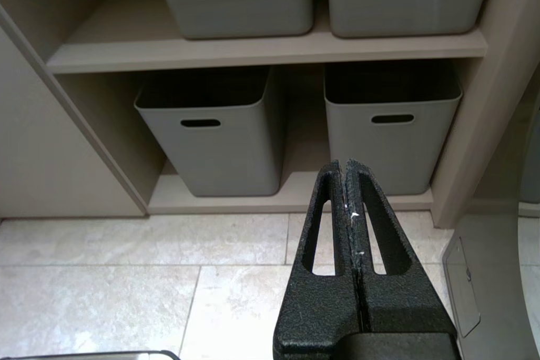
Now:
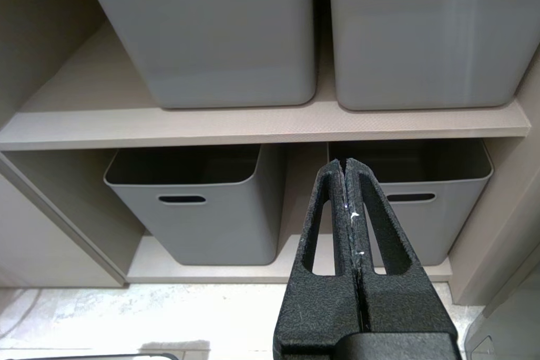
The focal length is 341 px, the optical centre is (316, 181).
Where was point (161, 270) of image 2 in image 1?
[177, 202]
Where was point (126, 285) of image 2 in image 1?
[147, 216]
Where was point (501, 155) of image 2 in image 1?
[467, 76]
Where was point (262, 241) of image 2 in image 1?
[267, 170]
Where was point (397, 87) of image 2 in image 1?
[379, 13]
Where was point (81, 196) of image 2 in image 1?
[111, 127]
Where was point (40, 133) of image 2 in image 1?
[85, 58]
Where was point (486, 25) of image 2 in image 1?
out of view
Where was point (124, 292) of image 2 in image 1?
[146, 222]
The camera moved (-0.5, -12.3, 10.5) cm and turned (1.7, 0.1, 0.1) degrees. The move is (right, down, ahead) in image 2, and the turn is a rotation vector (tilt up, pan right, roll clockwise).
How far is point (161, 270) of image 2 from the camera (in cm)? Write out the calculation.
In image 1: (177, 202)
Lens distortion: small
Without the rotation = (177, 202) rotated by (-1.7, -0.1, -0.1) degrees = (176, 212)
Parallax in y = 212 - 270 = -58 px
Pixels from centre = 212 - 181 = 31 px
Depth = (focal length * move down - pixels from centre * move ahead) / parallax = (341 * (-12.3) - 31 * 10.5) / (-58) = (-4194.3 - 325.5) / (-58) = -4519.8 / (-58) = 77.9 cm
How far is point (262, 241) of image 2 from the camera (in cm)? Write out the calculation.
In image 1: (267, 170)
Lens distortion: small
Without the rotation = (267, 170) rotated by (-1.7, -0.1, -0.1) degrees = (266, 180)
Parallax in y = 180 - 241 = -61 px
Pixels from centre = 180 - 181 = -1 px
Depth = (focal length * move down - pixels from centre * move ahead) / parallax = (341 * (-12.3) - (-1) * 10.5) / (-61) = (-4194.3 - (-10.5)) / (-61) = -4183.8 / (-61) = 68.6 cm
